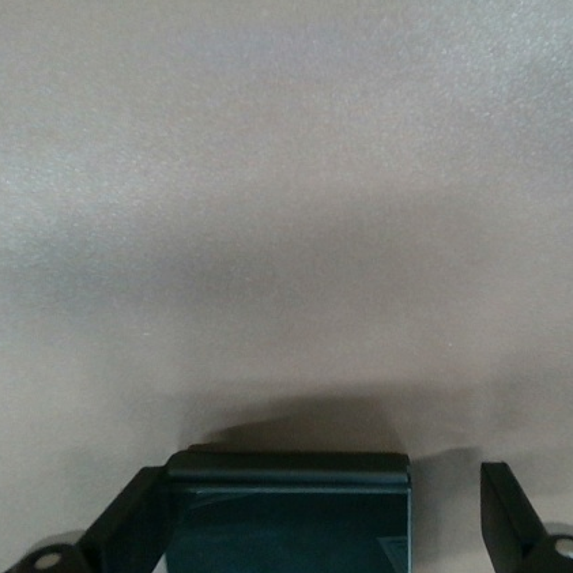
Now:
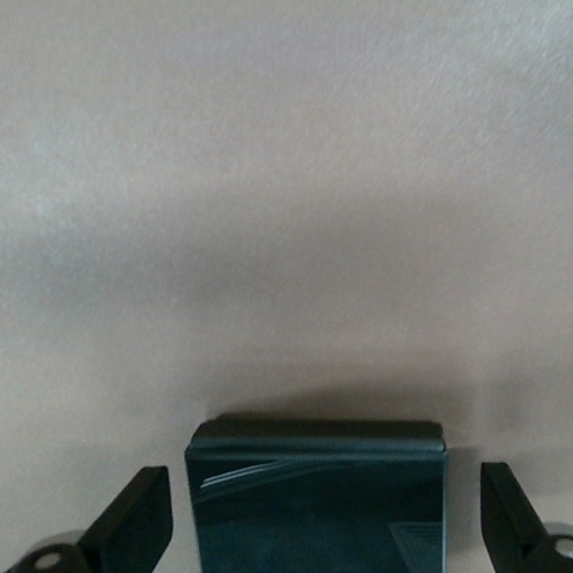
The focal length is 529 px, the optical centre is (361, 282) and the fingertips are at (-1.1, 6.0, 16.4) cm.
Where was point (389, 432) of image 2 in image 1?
[355, 463]
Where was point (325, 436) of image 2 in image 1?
[295, 465]
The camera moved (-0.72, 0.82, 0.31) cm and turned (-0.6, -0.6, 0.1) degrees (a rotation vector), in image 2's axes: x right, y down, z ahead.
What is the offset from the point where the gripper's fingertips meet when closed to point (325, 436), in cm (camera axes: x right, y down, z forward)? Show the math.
Same point in image 1: (295, 465)
Lens distortion: small
Corrected for the turn = (295, 465) rotated by (0.6, 0.6, -0.1) degrees = (301, 459)
Shift in x = 301 − 325 = -24 px
Pixels from centre = 301 − 361 = -60 px
Depth = (focal length × move right − pixels from centre × move ahead) / shift = (529 × (-0.72) − (-60) × 0.31) / (-24) = (-380.88 − (-18.6)) / (-24) = -362.28 / (-24) = 15.1 cm
Right of the camera = (x − centre x) × depth / focal length = (325 − 361) × 15.1 / 529 = -1.0 cm
Down from the camera = (y − centre y) × depth / focal length = (436 − 282) × 15.1 / 529 = 4.4 cm
From the fingertips = (right, down, depth) − fingertips = (-1.0, 4.4, 15.1) − (-1.1, 6.0, 16.4) = (0.1, -1.6, -1.3) cm
Between the fingers? maybe
